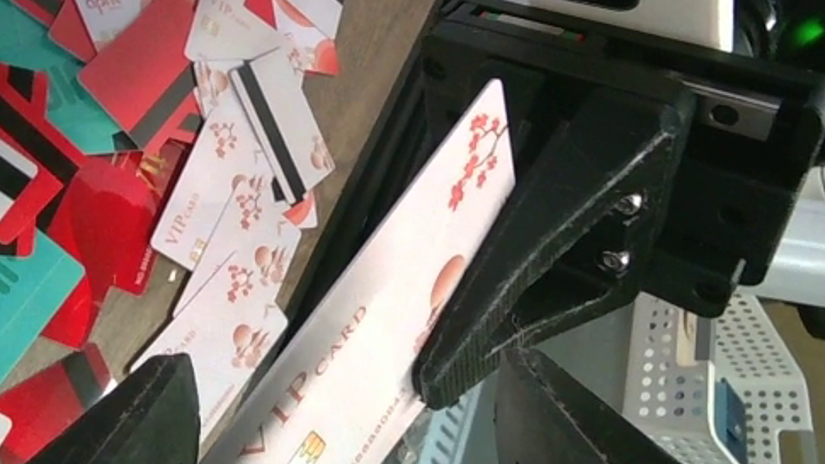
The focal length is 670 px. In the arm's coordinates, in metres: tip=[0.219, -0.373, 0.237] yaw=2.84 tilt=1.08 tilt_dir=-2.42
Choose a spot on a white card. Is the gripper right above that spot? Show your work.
White card: pixel (296, 456)
Going straight down, the gripper lands at: (287, 395)
Offset right in the image ~ 0.009 m
Offset up in the image ~ -0.009 m
Image right, in the arm's axes = (cos(yaw), sin(yaw)) = (cos(2.84), sin(2.84)) = (-0.955, 0.297)
Image up, in the arm's axes = (-sin(yaw), cos(yaw)) = (-0.297, -0.955)
Move = offset right * image right + offset up * image up = 0.009 * (-0.955, 0.297) + (-0.009) * (-0.297, -0.955) = (-0.006, 0.011) m
New position = tip + move = (0.219, -0.373) + (-0.006, 0.011) = (0.213, -0.362) m
Distance to move = sqrt((-0.006)**2 + 0.011**2) = 0.013 m
Lined up (within 0.02 m)? 0.013 < 0.02, so yes
